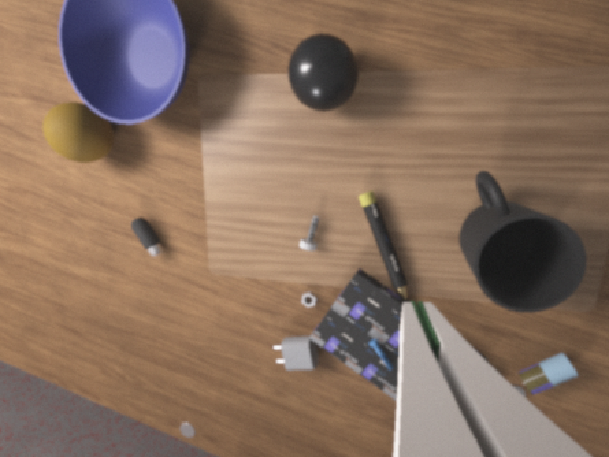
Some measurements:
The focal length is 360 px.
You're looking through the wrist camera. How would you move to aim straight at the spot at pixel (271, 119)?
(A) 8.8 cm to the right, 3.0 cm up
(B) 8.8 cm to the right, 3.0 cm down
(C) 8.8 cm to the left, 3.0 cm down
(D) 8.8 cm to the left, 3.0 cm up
(D)
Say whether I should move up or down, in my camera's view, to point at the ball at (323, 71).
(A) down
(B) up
(B)
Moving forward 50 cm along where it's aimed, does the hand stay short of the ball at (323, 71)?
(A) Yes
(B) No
(B)
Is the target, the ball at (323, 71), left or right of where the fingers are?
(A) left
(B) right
(A)
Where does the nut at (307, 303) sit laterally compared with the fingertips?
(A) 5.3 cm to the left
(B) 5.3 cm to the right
(A)
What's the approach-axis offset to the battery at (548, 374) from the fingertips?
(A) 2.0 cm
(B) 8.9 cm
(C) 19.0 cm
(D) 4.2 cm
(C)
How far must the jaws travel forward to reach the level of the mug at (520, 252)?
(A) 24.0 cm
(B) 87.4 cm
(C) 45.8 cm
(A)
